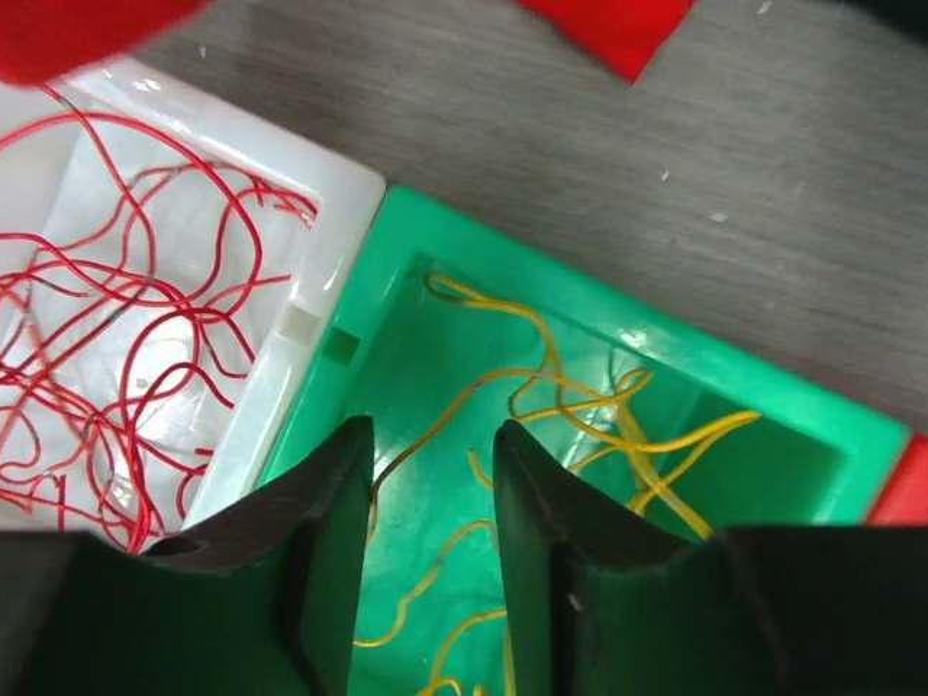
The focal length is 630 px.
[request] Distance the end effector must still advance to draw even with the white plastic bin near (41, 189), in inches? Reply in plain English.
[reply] The remaining forward travel before the fingers are even with the white plastic bin near (41, 189) is 3.2 inches.
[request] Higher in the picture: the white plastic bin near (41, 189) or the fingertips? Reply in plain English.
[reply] The white plastic bin near (41, 189) is higher in the picture.
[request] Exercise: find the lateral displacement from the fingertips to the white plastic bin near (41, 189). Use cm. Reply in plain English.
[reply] Centering the tool tip on the white plastic bin near (41, 189) calls for a sideways translation of 12.1 centimetres left.
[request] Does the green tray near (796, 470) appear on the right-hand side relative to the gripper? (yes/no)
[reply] Yes
